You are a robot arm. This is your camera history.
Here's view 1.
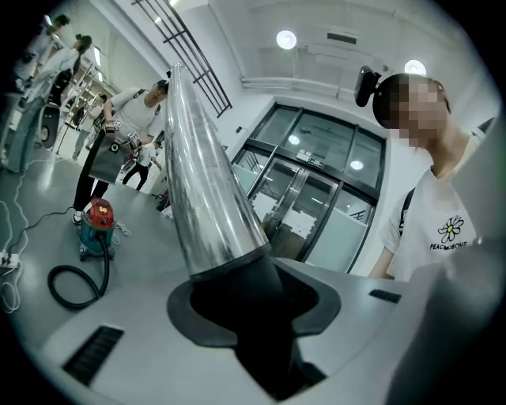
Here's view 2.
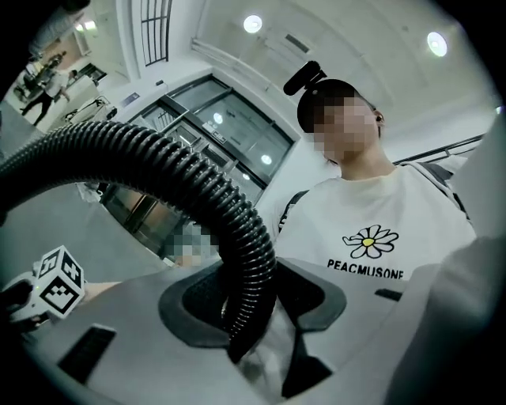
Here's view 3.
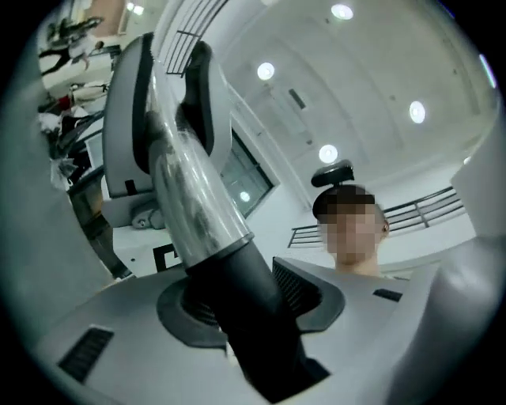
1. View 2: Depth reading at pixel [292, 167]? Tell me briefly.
About 2.96 meters.
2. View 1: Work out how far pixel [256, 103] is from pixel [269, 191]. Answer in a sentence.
I'd say 2.93 meters.
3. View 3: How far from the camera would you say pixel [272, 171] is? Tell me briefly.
Estimated at 3.90 meters.
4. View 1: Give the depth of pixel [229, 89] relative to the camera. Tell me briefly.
Maybe 3.04 meters.
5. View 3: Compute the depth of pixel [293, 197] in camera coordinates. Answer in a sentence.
It's roughly 4.14 meters from the lens.
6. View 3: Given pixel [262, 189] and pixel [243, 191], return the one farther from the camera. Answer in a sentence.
That's pixel [262, 189].
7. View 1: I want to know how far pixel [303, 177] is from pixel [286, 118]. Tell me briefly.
2.16 meters or so.
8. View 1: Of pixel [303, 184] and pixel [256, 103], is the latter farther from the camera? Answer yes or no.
Yes.
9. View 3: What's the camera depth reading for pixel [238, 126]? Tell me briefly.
Depth: 3.56 meters.
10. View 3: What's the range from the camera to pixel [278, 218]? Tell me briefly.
About 3.36 meters from the camera.
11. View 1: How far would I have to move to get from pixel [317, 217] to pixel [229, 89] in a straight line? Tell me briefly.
Around 4.55 meters.
